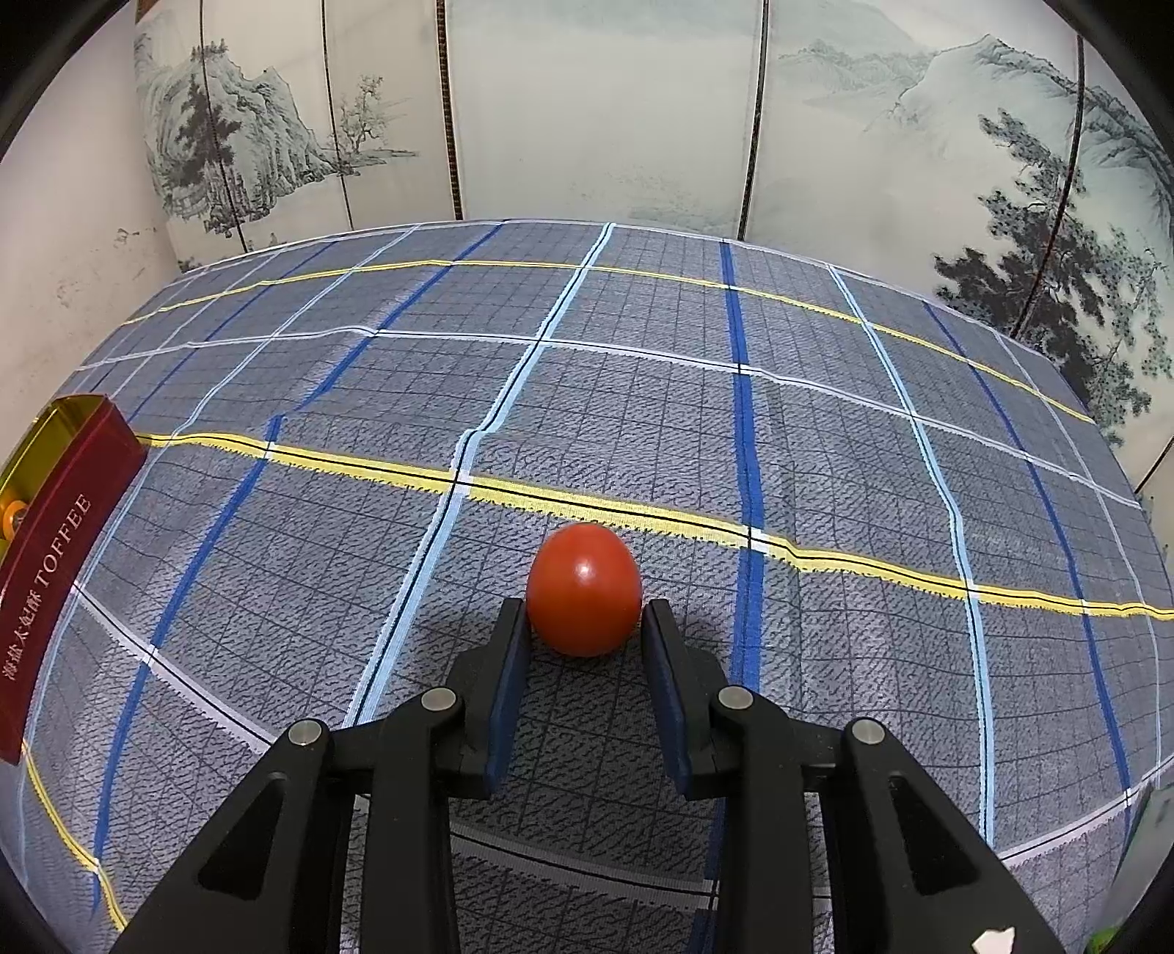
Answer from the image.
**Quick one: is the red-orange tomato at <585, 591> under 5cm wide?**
yes

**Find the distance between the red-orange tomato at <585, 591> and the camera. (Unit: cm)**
Approximately 10cm.

